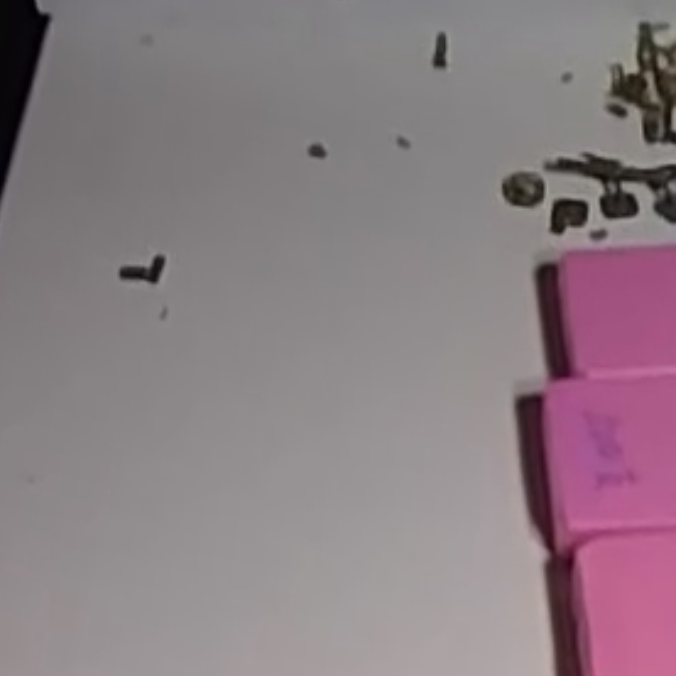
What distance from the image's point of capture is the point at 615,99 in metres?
0.495

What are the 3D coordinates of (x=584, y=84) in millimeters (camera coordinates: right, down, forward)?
(81, -84, 501)

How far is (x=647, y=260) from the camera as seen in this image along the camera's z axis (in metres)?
0.429

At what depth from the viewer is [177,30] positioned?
1.693 feet

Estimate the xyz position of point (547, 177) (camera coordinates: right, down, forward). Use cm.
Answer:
(6.4, -4.9, 46.8)

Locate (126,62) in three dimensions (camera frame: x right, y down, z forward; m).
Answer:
(-0.073, -0.095, 0.529)

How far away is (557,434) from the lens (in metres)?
0.393

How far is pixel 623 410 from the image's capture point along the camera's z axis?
15.57 inches

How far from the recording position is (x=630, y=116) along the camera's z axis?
19.24 inches

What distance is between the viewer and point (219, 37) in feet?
1.684

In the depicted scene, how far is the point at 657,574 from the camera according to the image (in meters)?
0.368

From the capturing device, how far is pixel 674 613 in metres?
0.361

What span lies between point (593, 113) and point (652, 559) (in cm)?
17.6
